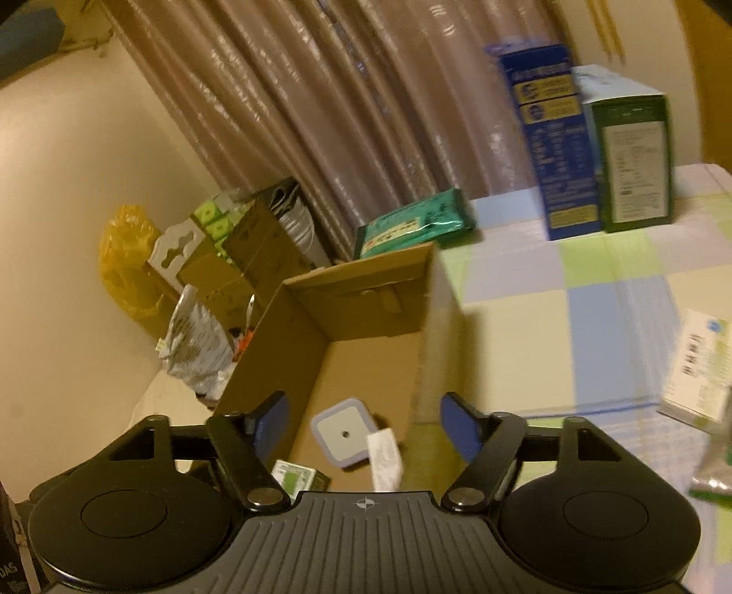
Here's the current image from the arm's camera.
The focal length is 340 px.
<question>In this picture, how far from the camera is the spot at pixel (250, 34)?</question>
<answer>1005 millimetres.</answer>
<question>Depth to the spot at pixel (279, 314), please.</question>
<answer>426 millimetres.</answer>
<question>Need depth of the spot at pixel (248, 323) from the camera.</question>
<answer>1095 millimetres.</answer>
